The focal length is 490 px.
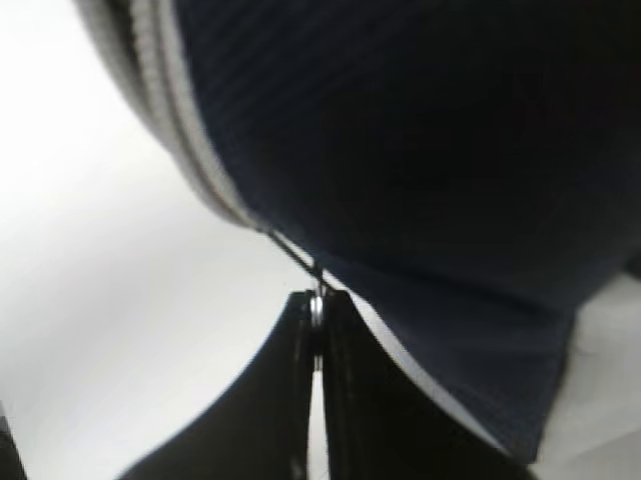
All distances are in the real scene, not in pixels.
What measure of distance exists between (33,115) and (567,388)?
0.917 ft

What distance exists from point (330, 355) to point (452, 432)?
0.099ft

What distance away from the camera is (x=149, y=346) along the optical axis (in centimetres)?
20.5

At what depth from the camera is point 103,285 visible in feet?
0.72

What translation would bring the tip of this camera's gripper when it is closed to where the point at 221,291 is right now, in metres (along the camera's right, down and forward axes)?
(-0.042, 0.004, 0.087)

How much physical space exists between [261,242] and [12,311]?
0.387ft

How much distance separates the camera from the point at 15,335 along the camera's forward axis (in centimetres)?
21.9

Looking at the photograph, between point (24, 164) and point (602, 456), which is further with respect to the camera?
point (24, 164)

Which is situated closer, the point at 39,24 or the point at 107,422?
the point at 107,422

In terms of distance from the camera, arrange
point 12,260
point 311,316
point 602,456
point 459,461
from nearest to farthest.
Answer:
point 459,461 < point 311,316 < point 602,456 < point 12,260

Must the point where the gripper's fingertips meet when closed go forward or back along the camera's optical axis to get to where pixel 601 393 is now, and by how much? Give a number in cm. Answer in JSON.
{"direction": "forward", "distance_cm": 4.6}

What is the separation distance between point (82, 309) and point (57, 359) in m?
0.02

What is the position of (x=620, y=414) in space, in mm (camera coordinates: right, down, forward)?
(99, 64, 164)

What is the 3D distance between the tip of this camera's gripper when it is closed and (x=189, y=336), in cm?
10.1

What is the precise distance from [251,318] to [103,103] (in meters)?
0.14

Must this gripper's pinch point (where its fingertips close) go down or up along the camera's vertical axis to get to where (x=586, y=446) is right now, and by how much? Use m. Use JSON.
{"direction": "down", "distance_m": 0.049}

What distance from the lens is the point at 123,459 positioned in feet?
0.63

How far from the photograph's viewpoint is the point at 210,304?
207 millimetres

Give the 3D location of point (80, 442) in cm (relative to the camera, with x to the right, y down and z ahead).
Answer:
(-9.6, 8.8, 19.7)

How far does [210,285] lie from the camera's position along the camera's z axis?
8.26 inches

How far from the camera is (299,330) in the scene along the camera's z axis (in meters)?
0.10

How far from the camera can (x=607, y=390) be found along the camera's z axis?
0.549ft

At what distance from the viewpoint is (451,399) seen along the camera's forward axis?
174 millimetres

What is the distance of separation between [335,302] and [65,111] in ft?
0.72

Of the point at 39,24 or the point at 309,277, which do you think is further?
the point at 39,24

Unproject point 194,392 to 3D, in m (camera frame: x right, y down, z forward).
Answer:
(-0.051, 0.067, 0.195)

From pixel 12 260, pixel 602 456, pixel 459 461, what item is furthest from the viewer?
pixel 12 260
